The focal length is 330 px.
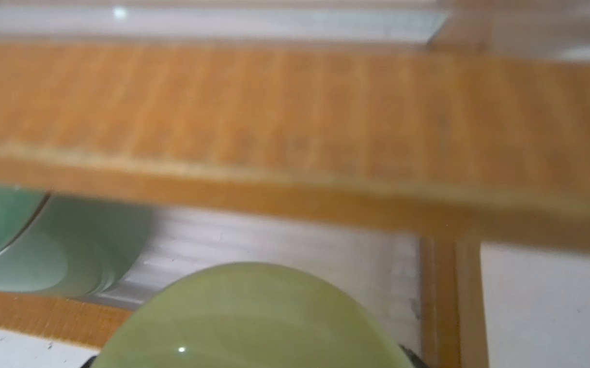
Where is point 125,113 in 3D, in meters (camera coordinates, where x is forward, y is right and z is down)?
(0.037, -0.021, -0.008)

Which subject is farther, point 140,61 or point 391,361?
point 391,361

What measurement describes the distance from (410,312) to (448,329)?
0.030m

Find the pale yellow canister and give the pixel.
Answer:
(254, 334)

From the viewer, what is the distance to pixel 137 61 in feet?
0.134

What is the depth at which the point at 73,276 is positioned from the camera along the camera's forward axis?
0.133 m

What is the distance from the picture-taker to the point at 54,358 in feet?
0.553

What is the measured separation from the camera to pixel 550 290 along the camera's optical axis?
0.612ft

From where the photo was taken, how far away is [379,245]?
19.1cm

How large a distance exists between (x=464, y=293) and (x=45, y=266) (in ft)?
0.550

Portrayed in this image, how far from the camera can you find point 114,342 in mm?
69

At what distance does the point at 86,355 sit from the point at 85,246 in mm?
87

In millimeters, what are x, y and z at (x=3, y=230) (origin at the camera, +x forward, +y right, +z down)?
(90, -92, 14)

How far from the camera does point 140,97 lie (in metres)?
0.038

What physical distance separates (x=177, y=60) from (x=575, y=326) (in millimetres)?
220

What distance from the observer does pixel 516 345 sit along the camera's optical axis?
0.178 meters

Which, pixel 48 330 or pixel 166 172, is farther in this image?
pixel 48 330

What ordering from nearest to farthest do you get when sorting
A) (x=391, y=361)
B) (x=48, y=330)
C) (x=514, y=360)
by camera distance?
1. (x=391, y=361)
2. (x=48, y=330)
3. (x=514, y=360)
